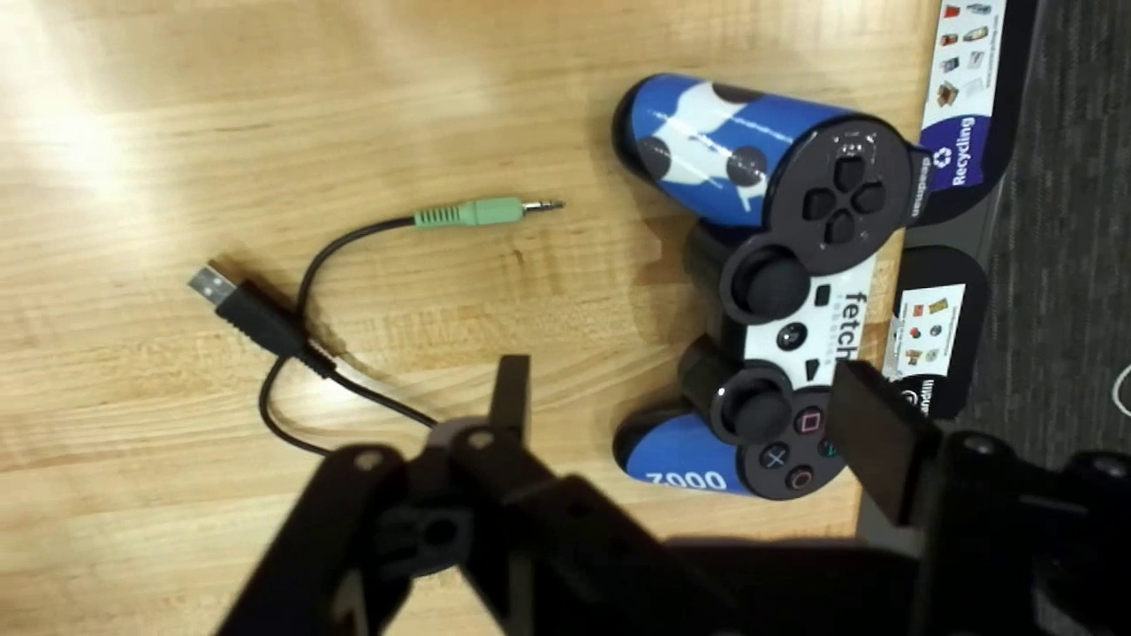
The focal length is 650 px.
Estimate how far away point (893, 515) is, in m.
0.134
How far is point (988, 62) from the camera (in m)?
0.675
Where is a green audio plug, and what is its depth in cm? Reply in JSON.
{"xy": [482, 211], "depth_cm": 21.8}
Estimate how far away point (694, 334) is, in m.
0.255
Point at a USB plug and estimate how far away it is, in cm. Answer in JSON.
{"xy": [256, 318], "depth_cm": 22.6}
